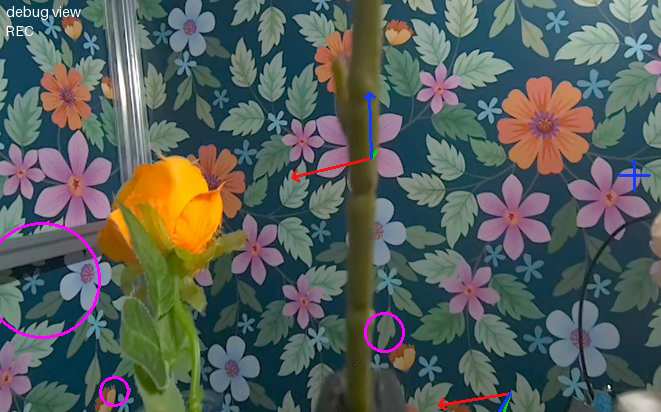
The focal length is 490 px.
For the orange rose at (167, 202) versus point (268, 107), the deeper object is point (268, 107).
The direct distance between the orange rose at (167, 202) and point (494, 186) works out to 0.487 metres.
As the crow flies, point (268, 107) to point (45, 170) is 0.303 metres.
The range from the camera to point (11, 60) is 0.624 metres.
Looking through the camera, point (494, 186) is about 0.653 metres away.
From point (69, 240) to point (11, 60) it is 0.227 metres.
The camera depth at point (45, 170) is 0.671 metres.
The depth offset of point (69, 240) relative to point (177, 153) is -0.129 metres.
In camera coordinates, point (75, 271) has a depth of 0.715 metres.
